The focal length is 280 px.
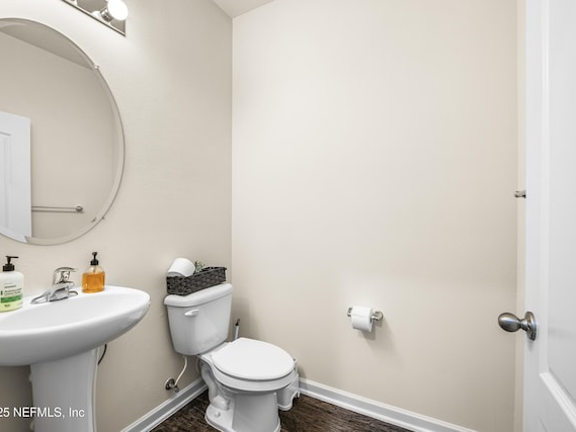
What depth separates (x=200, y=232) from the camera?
1825mm

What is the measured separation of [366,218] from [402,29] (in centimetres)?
105

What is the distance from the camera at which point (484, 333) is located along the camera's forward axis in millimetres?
1300

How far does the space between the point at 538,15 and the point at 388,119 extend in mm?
913

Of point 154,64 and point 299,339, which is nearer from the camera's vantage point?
point 154,64

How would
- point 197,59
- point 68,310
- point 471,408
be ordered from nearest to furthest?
point 68,310 → point 471,408 → point 197,59

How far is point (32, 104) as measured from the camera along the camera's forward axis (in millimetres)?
1123

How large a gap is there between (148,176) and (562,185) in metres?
1.63

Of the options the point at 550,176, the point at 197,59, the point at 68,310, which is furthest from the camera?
the point at 197,59

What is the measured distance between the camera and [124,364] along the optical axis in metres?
1.39

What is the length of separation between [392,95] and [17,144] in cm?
171

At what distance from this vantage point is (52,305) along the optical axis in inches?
41.3

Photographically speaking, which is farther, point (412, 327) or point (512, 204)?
point (412, 327)

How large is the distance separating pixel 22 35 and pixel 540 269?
1.85 meters

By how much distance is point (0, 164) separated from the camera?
1.04 metres

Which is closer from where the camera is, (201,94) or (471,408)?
(471,408)

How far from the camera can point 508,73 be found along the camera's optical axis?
125cm

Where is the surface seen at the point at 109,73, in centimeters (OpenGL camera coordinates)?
(-85, 68, -134)

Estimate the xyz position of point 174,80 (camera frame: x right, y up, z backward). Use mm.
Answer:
(-668, 802, -1658)

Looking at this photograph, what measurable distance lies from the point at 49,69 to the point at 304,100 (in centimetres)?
126

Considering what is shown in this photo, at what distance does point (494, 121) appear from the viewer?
128 cm

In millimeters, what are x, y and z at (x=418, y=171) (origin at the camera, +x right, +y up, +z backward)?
(701, 238, -1458)

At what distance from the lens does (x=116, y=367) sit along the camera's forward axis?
1365mm
